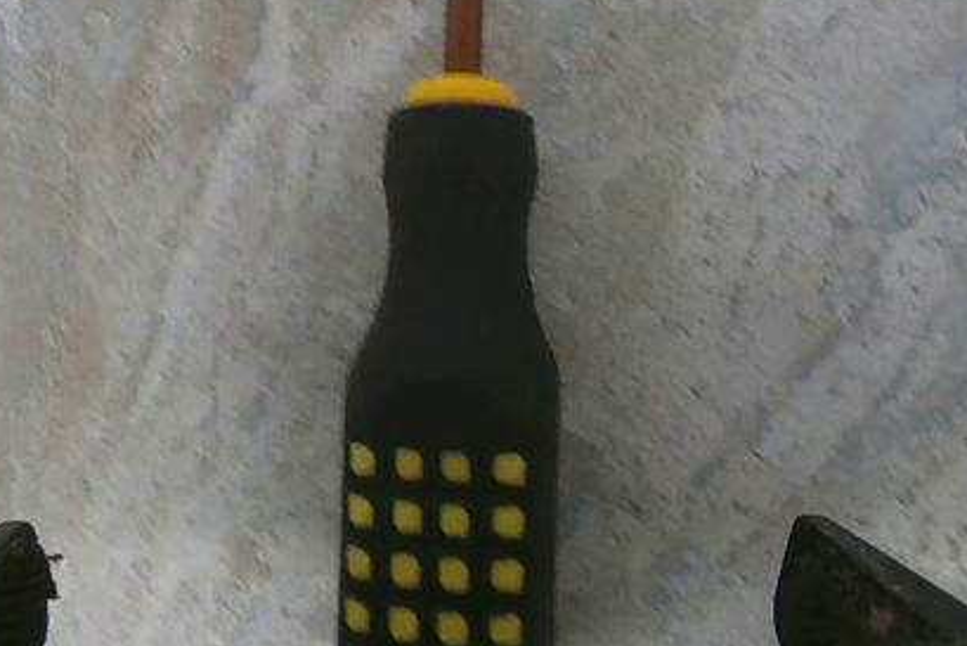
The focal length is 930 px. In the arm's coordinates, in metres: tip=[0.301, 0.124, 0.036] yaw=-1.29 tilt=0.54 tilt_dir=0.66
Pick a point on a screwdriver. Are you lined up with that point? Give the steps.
Screwdriver: at (448, 351)
Spot straight below the gripper: (418, 564)
Gap right in the image ≈ 0.002 m
Gap up in the image ≈ 0.022 m
Image right, in the arm's axes = (cos(yaw), sin(yaw)) = (cos(-1.29), sin(-1.29)) = (0.277, -0.961)
Image up, in the arm's axes = (-sin(yaw), cos(yaw)) = (0.961, 0.277)
Move = gap right × image right + gap up × image up = 0.002 × (0.277, -0.961) + 0.022 × (0.961, 0.277) = (0.022, 0.004) m
Goal = tip + move = (0.301, 0.124) + (0.022, 0.004) = (0.323, 0.128) m
Length of the move = √(0.022² + 0.004²) = 0.022 m
Lined up (within 0.02 m)? 0.022 ≥ 0.02, so no
